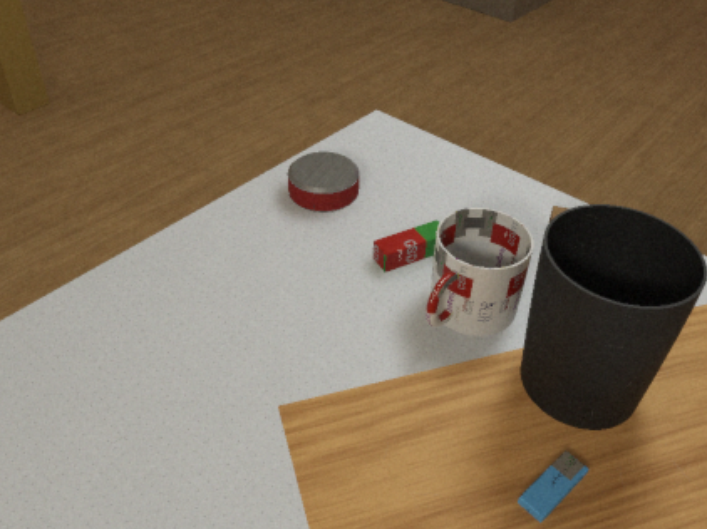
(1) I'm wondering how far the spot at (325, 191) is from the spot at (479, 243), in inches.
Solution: 7.5
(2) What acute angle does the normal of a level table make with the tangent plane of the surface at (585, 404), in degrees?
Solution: 4
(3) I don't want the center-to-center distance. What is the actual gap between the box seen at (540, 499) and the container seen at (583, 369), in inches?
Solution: 1.2
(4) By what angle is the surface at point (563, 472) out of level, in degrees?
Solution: 0
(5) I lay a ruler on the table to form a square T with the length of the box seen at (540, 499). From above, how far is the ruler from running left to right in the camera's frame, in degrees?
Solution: 47
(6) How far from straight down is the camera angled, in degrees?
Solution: 48
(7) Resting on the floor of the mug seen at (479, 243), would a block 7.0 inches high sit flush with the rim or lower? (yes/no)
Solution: No
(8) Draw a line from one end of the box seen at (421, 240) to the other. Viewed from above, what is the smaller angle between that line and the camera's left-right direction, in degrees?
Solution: 28
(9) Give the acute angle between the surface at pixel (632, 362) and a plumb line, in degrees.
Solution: 3
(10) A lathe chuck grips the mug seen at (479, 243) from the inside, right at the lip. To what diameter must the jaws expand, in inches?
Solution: 3.4
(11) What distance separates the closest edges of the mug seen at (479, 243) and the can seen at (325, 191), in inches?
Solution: 6.1
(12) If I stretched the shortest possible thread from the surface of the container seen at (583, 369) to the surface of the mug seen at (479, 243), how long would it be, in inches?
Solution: 1.0
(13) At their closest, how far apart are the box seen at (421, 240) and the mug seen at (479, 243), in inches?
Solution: 1.4
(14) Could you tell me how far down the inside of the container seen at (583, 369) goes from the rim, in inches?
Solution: 5.9
